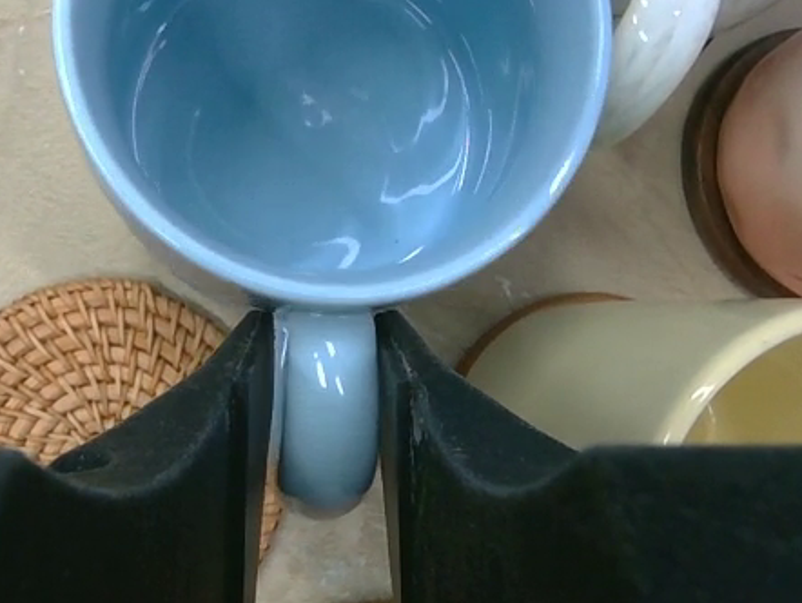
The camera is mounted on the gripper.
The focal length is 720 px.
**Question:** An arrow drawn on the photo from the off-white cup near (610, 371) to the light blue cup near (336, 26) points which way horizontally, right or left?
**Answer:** left

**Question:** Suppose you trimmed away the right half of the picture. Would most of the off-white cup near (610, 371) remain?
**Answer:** no

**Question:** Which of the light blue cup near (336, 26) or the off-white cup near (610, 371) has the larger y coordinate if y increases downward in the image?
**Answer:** the off-white cup

